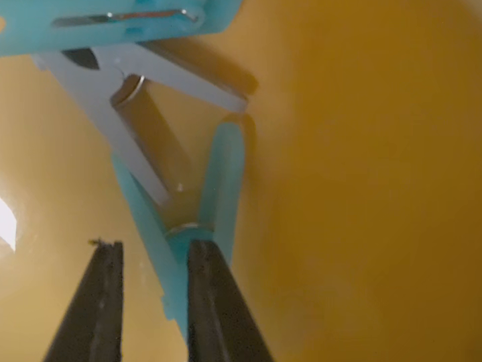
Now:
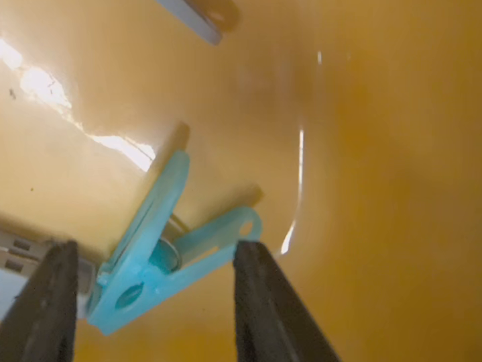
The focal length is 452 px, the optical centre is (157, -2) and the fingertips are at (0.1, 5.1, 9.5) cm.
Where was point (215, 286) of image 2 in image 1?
out of view
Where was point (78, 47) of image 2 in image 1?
[2, 166]
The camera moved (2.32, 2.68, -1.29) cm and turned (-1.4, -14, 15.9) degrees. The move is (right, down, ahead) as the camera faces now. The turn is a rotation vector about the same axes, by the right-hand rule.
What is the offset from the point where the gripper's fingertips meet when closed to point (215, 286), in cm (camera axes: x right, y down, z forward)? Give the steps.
Same point in image 1: out of view, so can't triangulate
Depth by eye ≈ 14.0 cm
Right of the camera ≈ 1.8 cm
Down from the camera ≈ 8.3 cm
Offset = (right, down, depth) - fingertips = (1.8, 8.3, 14.0) - (0.1, 5.1, 9.5) = (1.7, 3.2, 4.5) cm
Between the fingers? no
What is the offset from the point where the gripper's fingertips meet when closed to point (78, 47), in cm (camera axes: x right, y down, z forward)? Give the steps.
Same point in image 1: (2, 166)
Lens distortion: small
With the camera's turn undone = (2, 166) rotated by (1.4, 14, -15.9) degrees = (165, 167)
Parallax in y = 167 - 47 = 120 px
Pixels from centre = 167 - (-2) = 169 px
Depth = (focal length × move down - pixels from centre × move ahead) / parallax = (452 × 2.68 - 169 × (-1.29)) / 120 = (1211.36 - (-218.01)) / 120 = 1429.37 / 120 = 11.9 cm
Right of the camera = (x - centre x) × depth / focal length = (78 - 157) × 11.9 / 452 = -2.1 cm
Down from the camera = (y - centre y) × depth / focal length = (47 - (-2)) × 11.9 / 452 = 1.3 cm
Offset = (right, down, depth) - fingertips = (-2.1, 1.3, 11.9) - (0.1, 5.1, 9.5) = (-2.2, -3.8, 2.4) cm
Between the fingers? no
